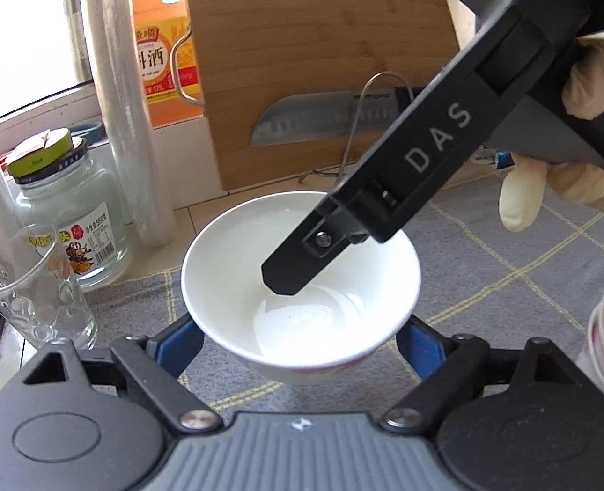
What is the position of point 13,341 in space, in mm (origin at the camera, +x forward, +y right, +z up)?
(239, -275, -95)

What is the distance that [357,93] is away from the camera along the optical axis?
0.337 meters

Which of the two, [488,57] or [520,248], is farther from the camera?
[520,248]

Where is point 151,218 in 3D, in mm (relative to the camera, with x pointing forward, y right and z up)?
(335, -154, 27)

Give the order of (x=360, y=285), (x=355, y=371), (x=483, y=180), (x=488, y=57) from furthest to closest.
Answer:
(x=483, y=180), (x=355, y=371), (x=360, y=285), (x=488, y=57)

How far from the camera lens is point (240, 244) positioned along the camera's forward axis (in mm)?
189

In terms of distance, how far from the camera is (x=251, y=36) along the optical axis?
0.296m

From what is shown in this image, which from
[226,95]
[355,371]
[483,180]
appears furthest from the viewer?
[483,180]

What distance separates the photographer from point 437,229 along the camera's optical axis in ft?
1.118

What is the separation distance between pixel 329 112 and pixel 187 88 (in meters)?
0.156

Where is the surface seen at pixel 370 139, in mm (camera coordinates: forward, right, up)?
(360, 74, 114)

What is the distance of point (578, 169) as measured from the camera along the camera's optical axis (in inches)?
4.32

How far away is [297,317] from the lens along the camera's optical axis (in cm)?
18.0

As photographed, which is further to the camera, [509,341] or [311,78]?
[311,78]

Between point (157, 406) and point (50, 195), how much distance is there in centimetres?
26.8

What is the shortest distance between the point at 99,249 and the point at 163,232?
77 mm

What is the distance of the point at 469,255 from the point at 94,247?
35.0 cm

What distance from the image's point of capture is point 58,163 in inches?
9.31

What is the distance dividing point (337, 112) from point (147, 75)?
0.207 meters

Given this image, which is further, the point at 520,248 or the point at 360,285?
the point at 520,248

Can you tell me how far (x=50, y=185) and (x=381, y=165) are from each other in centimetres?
28.5

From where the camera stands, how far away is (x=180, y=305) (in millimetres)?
277

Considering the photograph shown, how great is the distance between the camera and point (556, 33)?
0.064m
